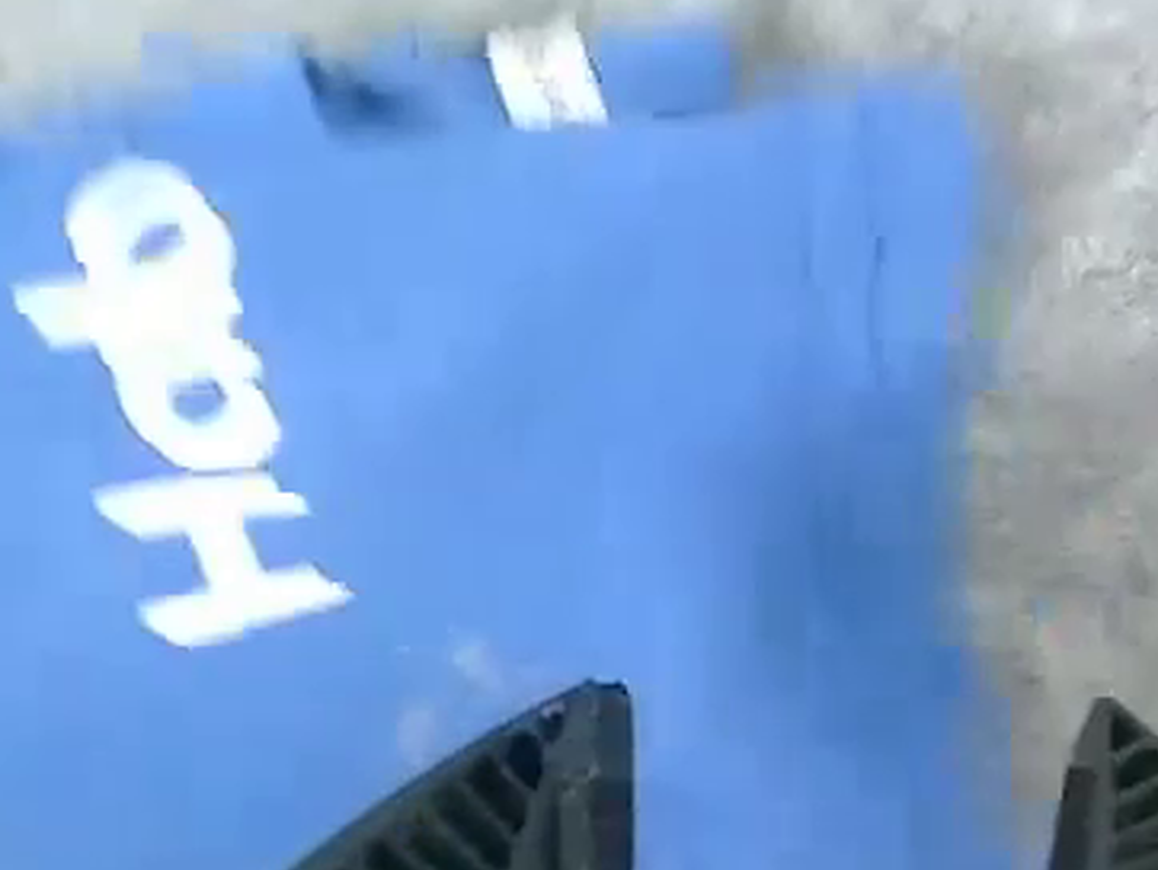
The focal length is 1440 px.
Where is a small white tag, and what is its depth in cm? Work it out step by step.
Position in the image: (545, 75)
Edge pixels: (530, 31), (560, 122)
Size in the image = √((560 − 530)² + (122 − 31)²) = 96 px
Real size ≈ 1.2 cm
Depth = focal length × real size ÷ size in the image = 1440 × 1.2 ÷ 96 = 18.0 cm
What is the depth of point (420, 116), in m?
0.175
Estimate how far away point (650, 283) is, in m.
0.180
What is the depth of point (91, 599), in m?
0.175
